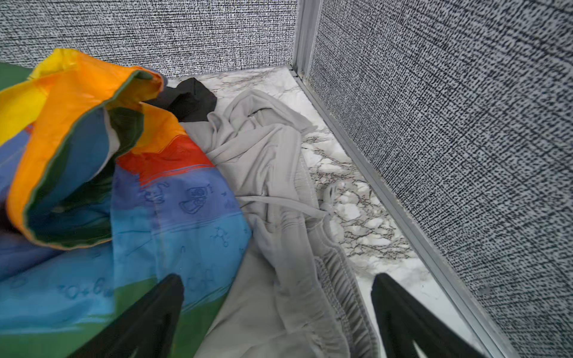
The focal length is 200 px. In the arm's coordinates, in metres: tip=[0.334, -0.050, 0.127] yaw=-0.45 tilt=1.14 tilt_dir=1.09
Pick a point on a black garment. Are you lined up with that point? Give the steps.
Black garment: at (189, 101)
Where the gripper would land if it went straight down: (267, 313)
Gap right in the picture ~ -0.127 m
Gap up in the picture ~ 0.258 m
Picture right, in the arm's axes = (cos(yaw), sin(yaw)) = (cos(-0.45), sin(-0.45)) = (0.900, -0.435)
Picture up, in the arm's axes = (-sin(yaw), cos(yaw)) = (0.435, 0.900)
Move = gap right * picture right + gap up * picture up = -0.127 * (0.900, -0.435) + 0.258 * (0.435, 0.900) = (-0.002, 0.287) m
Target = tip + move = (0.334, -0.050) + (-0.002, 0.287) = (0.332, 0.237) m
Length of the move = sqrt((-0.002)**2 + 0.287**2) = 0.287 m
Lined up (within 0.02 m)? 0.287 >= 0.02, so no
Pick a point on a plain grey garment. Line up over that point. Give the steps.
Plain grey garment: at (293, 311)
Where the gripper would land if it went straight down: (267, 313)
Gap right in the picture ~ 0.022 m
Gap up in the picture ~ 0.001 m
Picture right, in the arm's axes = (cos(yaw), sin(yaw)) = (cos(-0.45), sin(-0.45)) = (0.900, -0.435)
Picture up, in the arm's axes = (-sin(yaw), cos(yaw)) = (0.435, 0.900)
Move = gap right * picture right + gap up * picture up = 0.022 * (0.900, -0.435) + 0.001 * (0.435, 0.900) = (0.020, -0.009) m
Target = tip + move = (0.334, -0.050) + (0.020, -0.009) = (0.354, -0.059) m
Length of the move = sqrt(0.020**2 + (-0.009)**2) = 0.022 m
Already lined up (within 0.02 m)? 0.022 >= 0.02, so no
